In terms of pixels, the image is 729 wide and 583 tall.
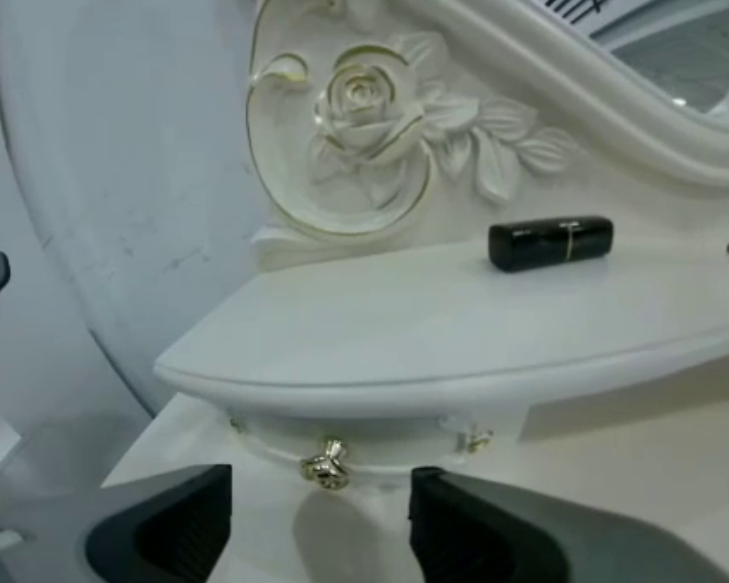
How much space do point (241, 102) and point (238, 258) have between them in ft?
0.484

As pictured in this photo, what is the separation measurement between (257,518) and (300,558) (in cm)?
4.0

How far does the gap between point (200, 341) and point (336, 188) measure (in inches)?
5.21

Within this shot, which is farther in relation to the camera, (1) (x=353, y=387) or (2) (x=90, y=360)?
(2) (x=90, y=360)

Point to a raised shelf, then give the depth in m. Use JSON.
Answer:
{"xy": [504, 327], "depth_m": 0.087}

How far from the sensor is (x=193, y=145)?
205 mm

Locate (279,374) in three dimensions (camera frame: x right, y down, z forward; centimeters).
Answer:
(-2.9, 2.8, 8.3)

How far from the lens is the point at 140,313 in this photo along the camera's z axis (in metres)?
0.311

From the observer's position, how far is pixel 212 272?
26.1 centimetres

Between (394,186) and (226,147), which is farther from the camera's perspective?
(226,147)

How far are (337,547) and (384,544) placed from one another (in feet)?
0.089

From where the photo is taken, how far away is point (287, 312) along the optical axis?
130mm

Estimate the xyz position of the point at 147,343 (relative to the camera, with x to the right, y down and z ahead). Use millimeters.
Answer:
(-363, 76, 336)

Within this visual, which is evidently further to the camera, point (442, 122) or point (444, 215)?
point (444, 215)

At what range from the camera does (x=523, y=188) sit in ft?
0.525

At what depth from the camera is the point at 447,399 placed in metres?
0.068

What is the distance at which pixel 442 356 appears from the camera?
7.9 centimetres

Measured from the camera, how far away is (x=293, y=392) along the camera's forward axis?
75 mm
